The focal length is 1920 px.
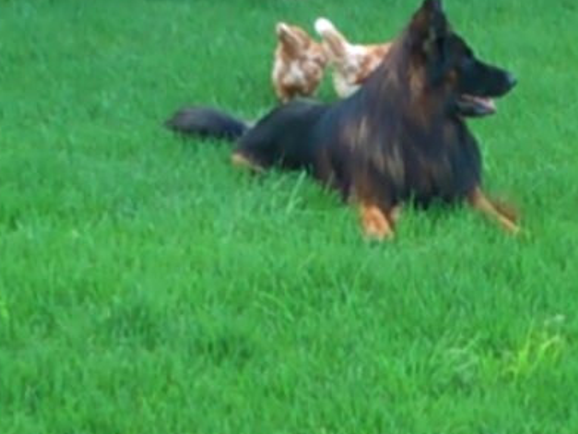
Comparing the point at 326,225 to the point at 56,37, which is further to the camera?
the point at 56,37

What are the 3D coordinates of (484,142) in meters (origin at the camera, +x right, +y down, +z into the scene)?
(0.88, -0.34, 8.68)

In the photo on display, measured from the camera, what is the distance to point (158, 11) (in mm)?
11927

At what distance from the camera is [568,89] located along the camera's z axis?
9784 mm

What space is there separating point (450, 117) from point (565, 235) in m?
0.65

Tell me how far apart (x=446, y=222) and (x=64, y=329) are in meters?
1.68

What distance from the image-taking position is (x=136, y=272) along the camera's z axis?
684 cm

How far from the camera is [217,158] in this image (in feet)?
27.8

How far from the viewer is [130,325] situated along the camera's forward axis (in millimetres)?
6444

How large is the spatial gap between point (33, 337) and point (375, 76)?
6.41 feet

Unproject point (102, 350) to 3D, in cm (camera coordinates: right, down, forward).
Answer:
(-59, 42, 622)

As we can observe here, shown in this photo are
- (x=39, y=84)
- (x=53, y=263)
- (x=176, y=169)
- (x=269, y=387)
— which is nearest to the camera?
(x=269, y=387)

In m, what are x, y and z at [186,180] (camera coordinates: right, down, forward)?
(-0.43, -0.15, 8.10)

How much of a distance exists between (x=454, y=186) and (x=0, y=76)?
3.70 metres

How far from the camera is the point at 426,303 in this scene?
650cm

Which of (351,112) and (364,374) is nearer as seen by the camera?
(364,374)

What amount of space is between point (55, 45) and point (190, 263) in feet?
14.6

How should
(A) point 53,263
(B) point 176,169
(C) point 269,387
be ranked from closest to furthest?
(C) point 269,387 < (A) point 53,263 < (B) point 176,169

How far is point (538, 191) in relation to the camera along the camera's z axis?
784 centimetres

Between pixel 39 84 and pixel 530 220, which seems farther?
pixel 39 84

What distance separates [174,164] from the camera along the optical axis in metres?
8.38

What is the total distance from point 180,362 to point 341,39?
326 cm

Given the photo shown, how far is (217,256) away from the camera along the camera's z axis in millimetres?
6981
